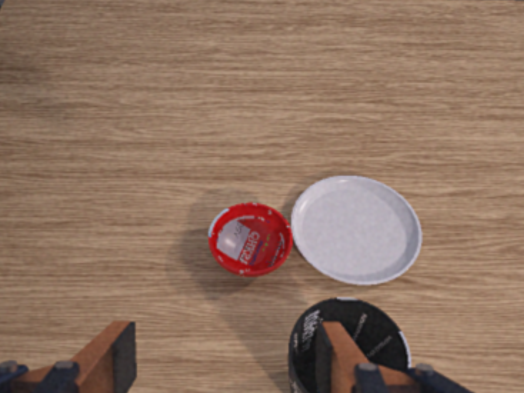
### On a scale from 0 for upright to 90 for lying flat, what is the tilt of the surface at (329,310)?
5°

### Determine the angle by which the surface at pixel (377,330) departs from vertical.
5°

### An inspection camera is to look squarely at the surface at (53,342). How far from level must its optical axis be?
90°

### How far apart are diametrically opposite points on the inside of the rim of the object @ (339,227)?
5.0 inches

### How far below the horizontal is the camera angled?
52°

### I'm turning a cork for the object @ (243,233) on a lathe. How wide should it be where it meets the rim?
3.0 inches

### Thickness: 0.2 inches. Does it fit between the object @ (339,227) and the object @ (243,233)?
Yes

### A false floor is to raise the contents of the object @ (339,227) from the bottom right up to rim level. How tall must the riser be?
0.3 inches

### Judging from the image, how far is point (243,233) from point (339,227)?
3.9 inches

